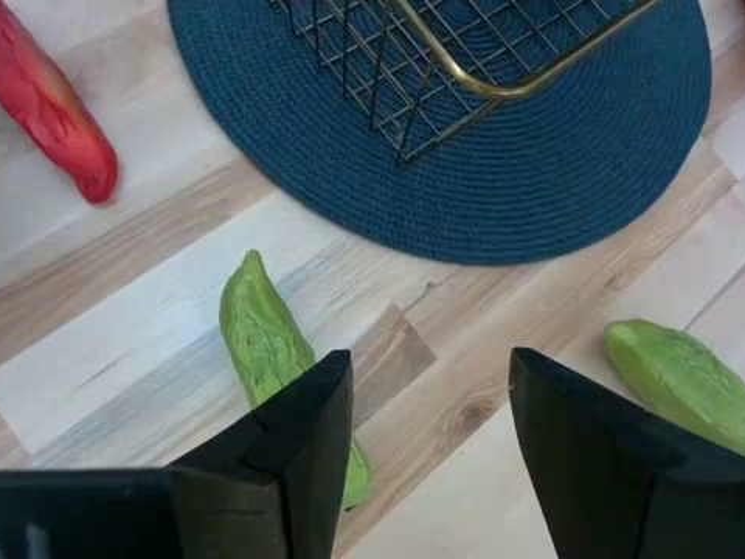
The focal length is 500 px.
Q: Is the robot's tool lined up with the bumpy green cucumber located at (273, 350), allowing 1.8 inches of error? True or false?
A: False
Q: How far does the hand have to reach forward to get level with the bumpy green cucumber located at (273, 350)?
A: The forward distance from the fingertips along the gripper's pointing direction to the bumpy green cucumber located at (273, 350) is 4.3 inches.
